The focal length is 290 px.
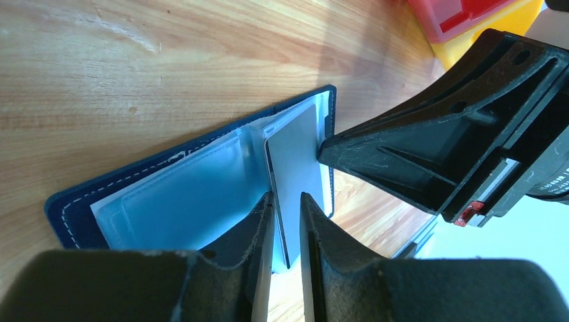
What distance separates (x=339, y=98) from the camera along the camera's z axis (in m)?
0.199

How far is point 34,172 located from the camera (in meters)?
0.084

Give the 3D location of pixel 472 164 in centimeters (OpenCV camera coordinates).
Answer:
(9.8, 0.0, 15.4)

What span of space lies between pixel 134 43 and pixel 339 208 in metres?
0.204

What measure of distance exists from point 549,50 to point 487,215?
0.085 meters

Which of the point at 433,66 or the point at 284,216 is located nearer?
the point at 284,216

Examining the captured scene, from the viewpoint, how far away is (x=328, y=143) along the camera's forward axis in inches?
7.03

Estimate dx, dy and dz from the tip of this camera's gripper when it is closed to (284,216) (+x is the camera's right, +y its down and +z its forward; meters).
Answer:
(-0.002, 0.014, 0.023)

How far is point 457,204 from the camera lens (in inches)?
6.45

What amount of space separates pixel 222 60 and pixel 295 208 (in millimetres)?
97

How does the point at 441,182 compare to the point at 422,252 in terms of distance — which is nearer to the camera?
the point at 441,182

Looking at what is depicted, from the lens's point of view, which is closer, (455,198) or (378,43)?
(455,198)

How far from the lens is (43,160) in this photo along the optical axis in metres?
0.085

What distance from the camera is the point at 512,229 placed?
60.8 centimetres

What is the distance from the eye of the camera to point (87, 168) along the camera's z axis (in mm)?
94

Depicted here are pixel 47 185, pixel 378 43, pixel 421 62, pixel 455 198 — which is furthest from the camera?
pixel 421 62

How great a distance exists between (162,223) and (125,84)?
5.5 cm

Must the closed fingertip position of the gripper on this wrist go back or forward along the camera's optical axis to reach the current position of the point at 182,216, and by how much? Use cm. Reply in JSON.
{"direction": "back", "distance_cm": 2.6}

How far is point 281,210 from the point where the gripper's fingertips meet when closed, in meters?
0.021

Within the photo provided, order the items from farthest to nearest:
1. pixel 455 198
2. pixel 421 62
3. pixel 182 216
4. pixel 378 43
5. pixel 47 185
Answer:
pixel 421 62 > pixel 378 43 > pixel 455 198 > pixel 182 216 > pixel 47 185

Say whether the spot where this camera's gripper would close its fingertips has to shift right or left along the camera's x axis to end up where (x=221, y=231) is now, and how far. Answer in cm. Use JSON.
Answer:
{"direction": "left", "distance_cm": 3.2}

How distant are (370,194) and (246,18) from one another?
0.231m

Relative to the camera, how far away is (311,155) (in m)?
0.182

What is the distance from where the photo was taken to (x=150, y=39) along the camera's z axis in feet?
0.318

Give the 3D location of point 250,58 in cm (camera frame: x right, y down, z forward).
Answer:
(-1.8, -4.8, 13.1)

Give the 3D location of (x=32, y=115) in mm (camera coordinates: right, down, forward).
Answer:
(-72, -13, 80)

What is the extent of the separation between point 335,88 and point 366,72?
0.146 feet
